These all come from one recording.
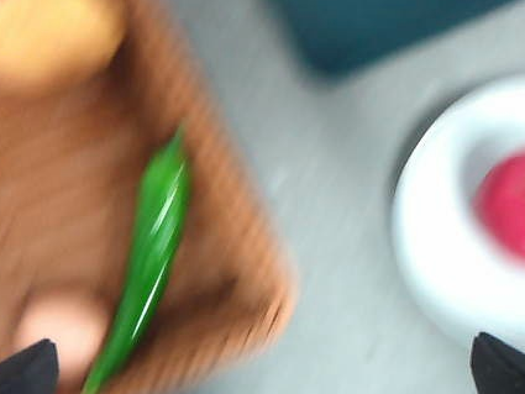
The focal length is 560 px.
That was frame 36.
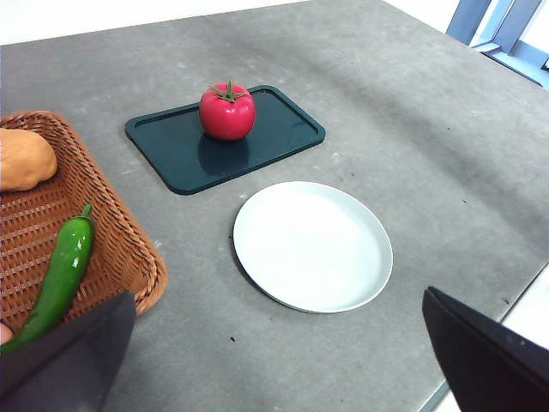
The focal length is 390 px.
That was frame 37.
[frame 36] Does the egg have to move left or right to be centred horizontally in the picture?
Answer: Right.
